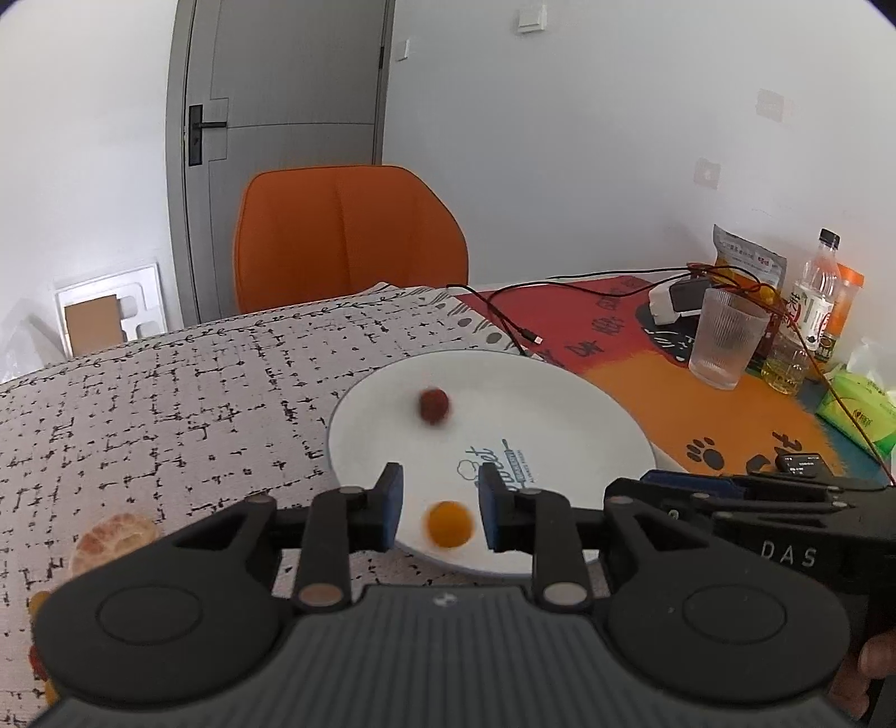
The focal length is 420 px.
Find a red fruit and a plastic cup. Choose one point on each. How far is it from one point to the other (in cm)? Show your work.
Red fruit: pixel (434, 400), depth: about 30.3 cm
Plastic cup: pixel (732, 325), depth: about 38.0 cm
Gap in the image plane: about 33.5 cm
Depth gap = 38.0 - 30.3 = 7.7 cm
Straight-line distance = sqrt(gap in the image plane^2 + depth gap^2) = sqrt(33.5^2 + 7.7^2) = 34.4 cm
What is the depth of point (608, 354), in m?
0.464
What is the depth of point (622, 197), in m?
0.797
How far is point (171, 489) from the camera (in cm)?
22.4
